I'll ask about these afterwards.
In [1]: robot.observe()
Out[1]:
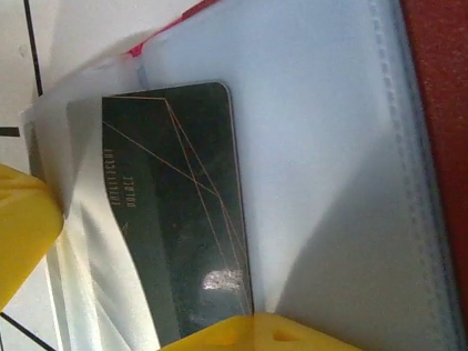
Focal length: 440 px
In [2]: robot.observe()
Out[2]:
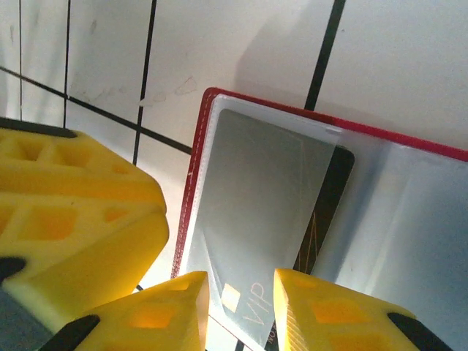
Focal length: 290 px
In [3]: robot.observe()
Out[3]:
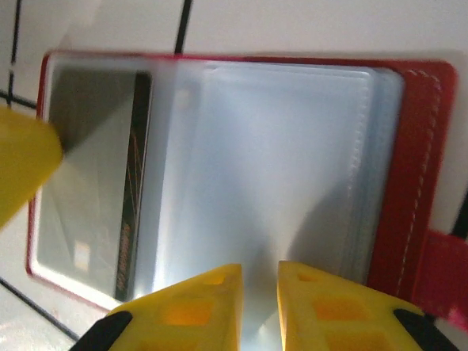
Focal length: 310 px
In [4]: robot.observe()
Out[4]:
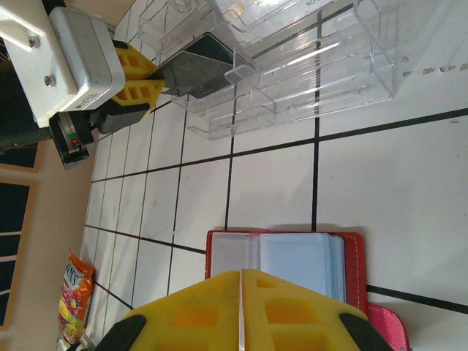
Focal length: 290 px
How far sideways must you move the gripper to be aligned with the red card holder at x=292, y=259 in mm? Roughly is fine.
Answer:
right by 40 mm
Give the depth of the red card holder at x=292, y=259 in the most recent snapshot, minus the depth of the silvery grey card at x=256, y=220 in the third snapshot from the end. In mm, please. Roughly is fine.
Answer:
91 mm
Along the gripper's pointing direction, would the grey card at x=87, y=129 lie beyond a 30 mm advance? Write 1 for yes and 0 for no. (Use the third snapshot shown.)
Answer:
1
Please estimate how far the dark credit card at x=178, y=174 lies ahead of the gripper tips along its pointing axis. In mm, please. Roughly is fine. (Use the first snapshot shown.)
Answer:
18 mm
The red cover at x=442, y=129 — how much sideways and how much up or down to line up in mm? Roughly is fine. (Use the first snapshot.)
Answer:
right by 27 mm; up by 51 mm
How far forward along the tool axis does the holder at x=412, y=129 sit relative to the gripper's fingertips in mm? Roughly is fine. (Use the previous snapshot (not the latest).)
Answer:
9 mm
